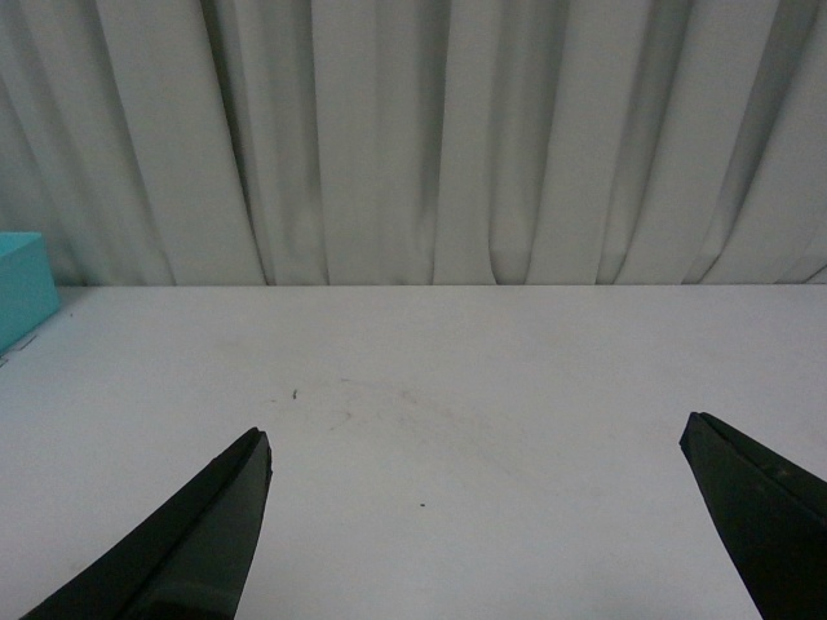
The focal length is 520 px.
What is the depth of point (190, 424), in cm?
48.1
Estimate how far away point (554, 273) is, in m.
0.657
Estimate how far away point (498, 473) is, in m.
0.425
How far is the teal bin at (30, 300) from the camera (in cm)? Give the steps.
True size ≈ 11.4 cm
Edge pixels: (29, 233), (29, 331)
Size in the image = 331 − 233 = 98 px
Depth = focal length × true size ÷ size in the image = 520 × 11.4 ÷ 98 = 60.5 cm
